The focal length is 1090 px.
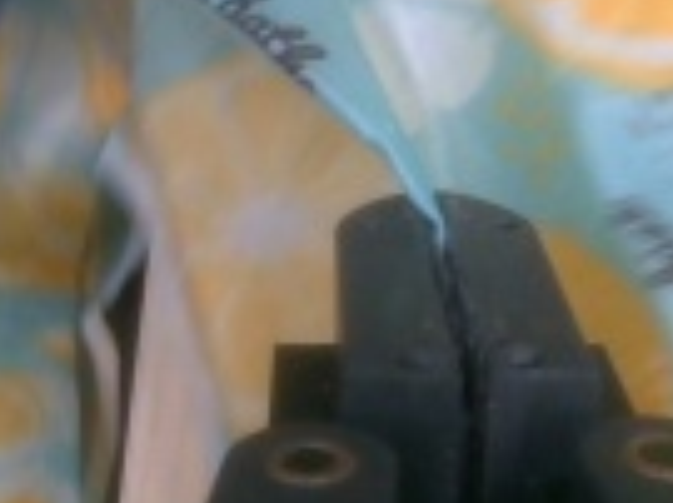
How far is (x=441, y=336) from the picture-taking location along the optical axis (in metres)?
0.079

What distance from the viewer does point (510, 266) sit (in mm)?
88

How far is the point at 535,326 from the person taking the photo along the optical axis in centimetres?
8.0

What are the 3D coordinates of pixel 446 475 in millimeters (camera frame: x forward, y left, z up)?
(76, -8, -15)

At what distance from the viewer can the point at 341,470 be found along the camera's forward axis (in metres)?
0.069

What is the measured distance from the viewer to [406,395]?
7.5 cm

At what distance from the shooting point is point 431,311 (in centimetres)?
8.2

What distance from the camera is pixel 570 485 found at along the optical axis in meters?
0.070

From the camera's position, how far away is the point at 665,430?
73mm

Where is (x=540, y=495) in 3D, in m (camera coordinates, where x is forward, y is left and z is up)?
(0.077, -0.014, -0.017)

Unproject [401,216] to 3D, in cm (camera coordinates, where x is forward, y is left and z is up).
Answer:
(9.6, -0.6, 0.3)

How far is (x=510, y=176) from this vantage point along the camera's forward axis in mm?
128
